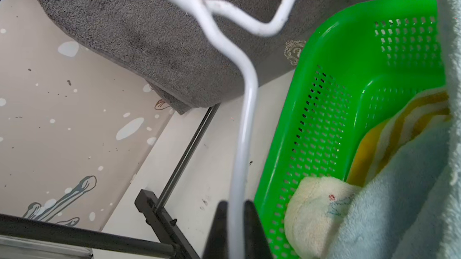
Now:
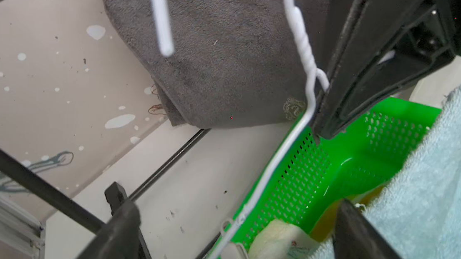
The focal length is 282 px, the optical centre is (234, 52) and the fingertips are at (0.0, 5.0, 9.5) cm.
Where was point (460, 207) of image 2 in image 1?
out of view
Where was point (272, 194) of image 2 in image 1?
[293, 151]
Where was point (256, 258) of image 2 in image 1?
[293, 228]
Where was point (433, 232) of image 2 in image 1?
out of view
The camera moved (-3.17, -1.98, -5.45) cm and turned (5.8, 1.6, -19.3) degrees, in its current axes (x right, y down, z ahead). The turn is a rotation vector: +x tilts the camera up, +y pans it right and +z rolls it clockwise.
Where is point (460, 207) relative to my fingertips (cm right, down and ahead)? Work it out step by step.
Same point in image 1: out of view, so can't triangulate
Estimated depth ≈ 25.2 cm
Right of the camera ≈ 20.3 cm
Down from the camera ≈ 13.0 cm
From the fingertips = (right, down, depth) - fingertips = (20.3, 13.0, 25.2) - (0.0, 5.0, 9.5) = (20.3, 8.0, 15.7) cm
Is that point where the fingertips would close? no
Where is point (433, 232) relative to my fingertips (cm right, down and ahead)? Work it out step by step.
Same point in image 1: out of view, so can't triangulate
Estimated depth ≈ 21.5 cm
Right of the camera ≈ 15.2 cm
Down from the camera ≈ 12.9 cm
From the fingertips = (right, down, depth) - fingertips = (15.2, 12.9, 21.5) - (0.0, 5.0, 9.5) = (15.2, 7.9, 12.0) cm
Is that point where the fingertips would close? no
